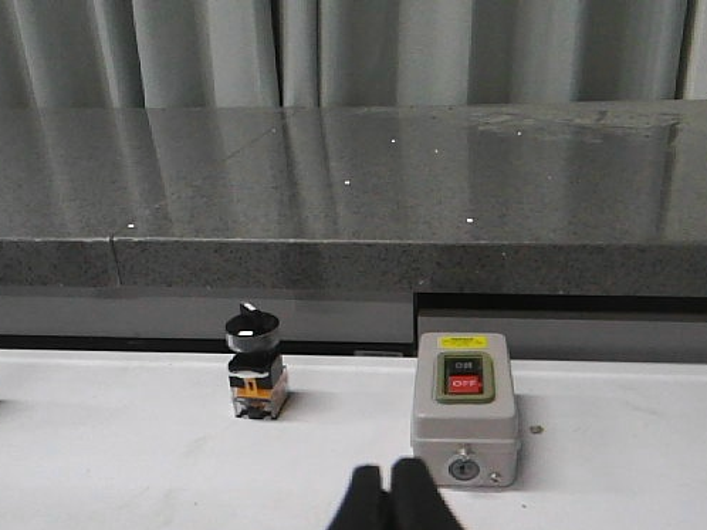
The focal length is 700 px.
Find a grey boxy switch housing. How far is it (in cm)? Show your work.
Position in the image: (464, 434)
Edge pixels: (413, 409), (516, 409)
Span in the image = 516 - 413 = 103 px
Physical span ~ 5.5 cm
Depth = focal length * physical span / span in the image = 700 * 5.5 / 103 = 37.4 cm
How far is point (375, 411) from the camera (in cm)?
47.0
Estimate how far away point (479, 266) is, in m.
0.488
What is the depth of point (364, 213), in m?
0.555
